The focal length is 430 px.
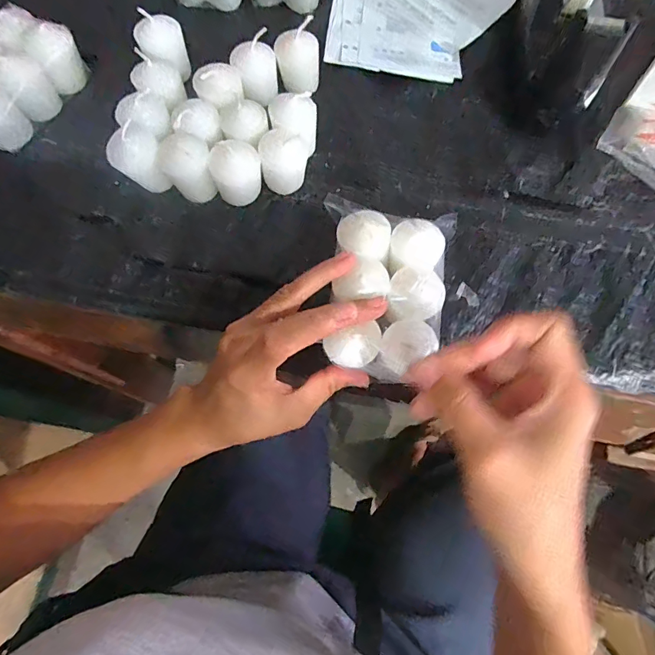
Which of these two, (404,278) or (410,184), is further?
(410,184)

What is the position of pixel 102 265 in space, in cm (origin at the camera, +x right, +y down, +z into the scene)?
(-17.5, -4.9, 34.4)

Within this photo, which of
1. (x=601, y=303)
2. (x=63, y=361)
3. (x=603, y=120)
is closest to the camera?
(x=601, y=303)

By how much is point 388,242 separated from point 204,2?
1.120ft

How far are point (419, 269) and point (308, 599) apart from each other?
0.314 meters

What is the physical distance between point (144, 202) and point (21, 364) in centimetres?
126.4

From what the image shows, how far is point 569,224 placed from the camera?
13.69 inches

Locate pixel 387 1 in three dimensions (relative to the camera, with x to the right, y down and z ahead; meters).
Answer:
(0.061, -0.333, 0.425)

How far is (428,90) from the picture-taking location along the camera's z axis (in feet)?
1.271

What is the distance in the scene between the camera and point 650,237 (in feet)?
1.128

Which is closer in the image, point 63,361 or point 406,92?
point 406,92

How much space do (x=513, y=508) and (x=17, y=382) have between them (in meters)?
1.550

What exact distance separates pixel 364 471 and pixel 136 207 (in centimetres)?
86.2

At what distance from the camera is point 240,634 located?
247 mm

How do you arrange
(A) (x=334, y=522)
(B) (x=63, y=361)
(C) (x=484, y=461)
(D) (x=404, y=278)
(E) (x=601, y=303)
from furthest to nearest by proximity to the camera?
(B) (x=63, y=361) > (A) (x=334, y=522) > (E) (x=601, y=303) > (D) (x=404, y=278) > (C) (x=484, y=461)

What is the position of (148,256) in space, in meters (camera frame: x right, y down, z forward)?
(-0.139, -0.056, 0.341)

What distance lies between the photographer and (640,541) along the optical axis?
0.997 meters

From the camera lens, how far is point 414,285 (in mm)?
289

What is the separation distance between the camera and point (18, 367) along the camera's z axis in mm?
1340

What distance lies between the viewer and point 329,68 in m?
0.388

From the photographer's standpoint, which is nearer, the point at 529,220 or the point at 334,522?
the point at 529,220

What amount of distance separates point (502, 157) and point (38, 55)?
1.290 ft

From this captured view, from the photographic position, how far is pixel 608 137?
14.33 inches
